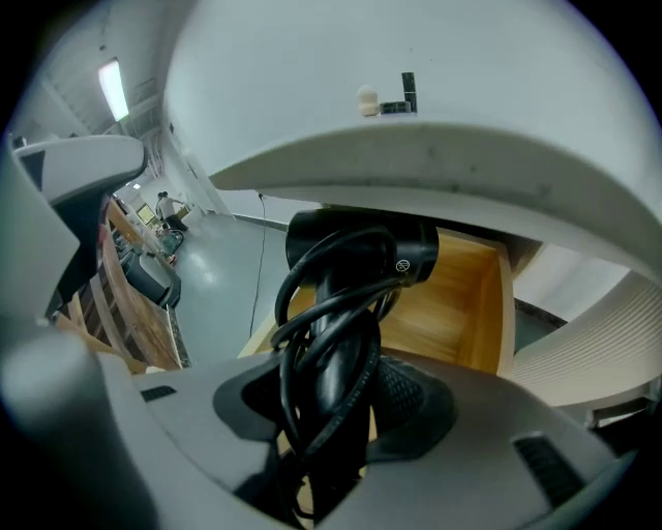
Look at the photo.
In this image, the depth of the open drawer at <459, 299> is roughly 20.4cm.
In this image, the depth of the hair dryer at <363, 242> is roughly 10.4cm.
In this image, the depth of the spot at <318, 214> is roughly 11.8cm.
In this image, the depth of the spot at <272, 354> is roughly 8.3cm.
In this image, the depth of the spot at <383, 400> is roughly 7.4cm.
In this image, the depth of the spot at <220, 258> is roughly 158.8cm.
